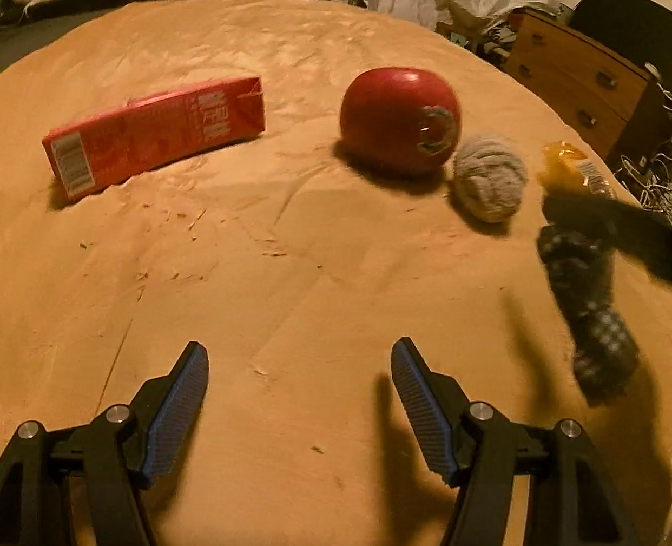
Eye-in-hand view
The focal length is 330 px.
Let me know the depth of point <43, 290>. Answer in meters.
0.102 m
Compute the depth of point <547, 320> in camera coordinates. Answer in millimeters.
163 mm
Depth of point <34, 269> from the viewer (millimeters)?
106 mm
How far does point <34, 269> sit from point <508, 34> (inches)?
79.5 in
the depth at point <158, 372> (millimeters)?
102 mm
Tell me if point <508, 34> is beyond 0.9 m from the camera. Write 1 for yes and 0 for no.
1
